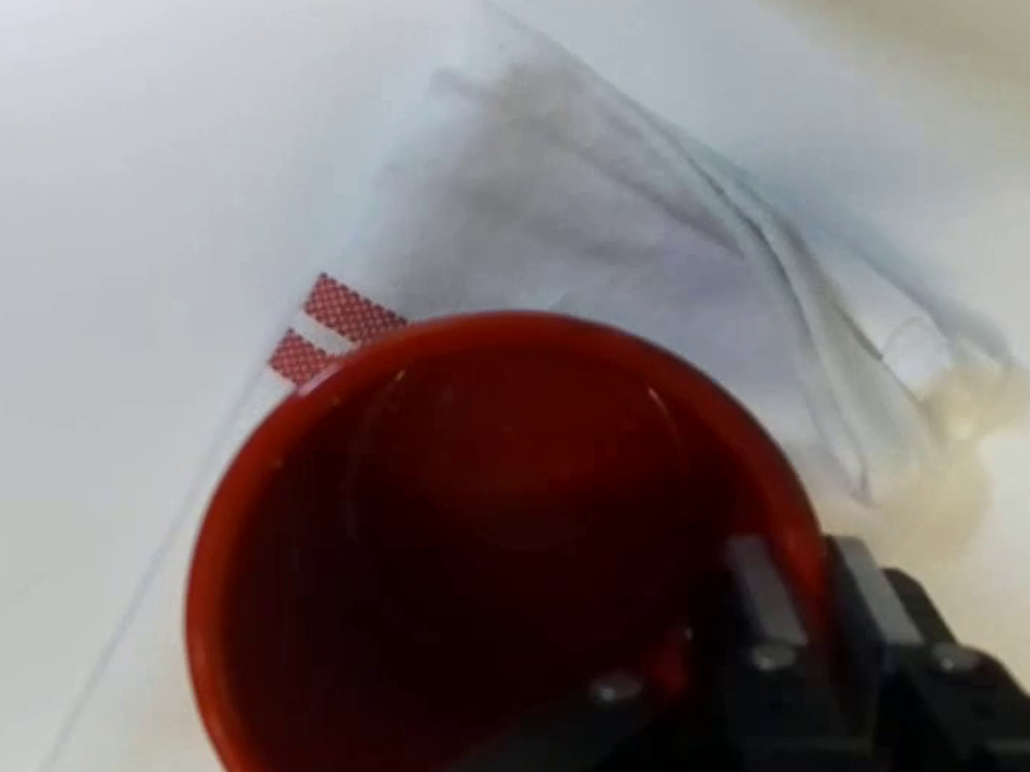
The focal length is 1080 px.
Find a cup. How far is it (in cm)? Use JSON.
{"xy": [519, 445], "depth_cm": 21.3}
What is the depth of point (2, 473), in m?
0.262
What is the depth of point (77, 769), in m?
0.280
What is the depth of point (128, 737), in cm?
27.8
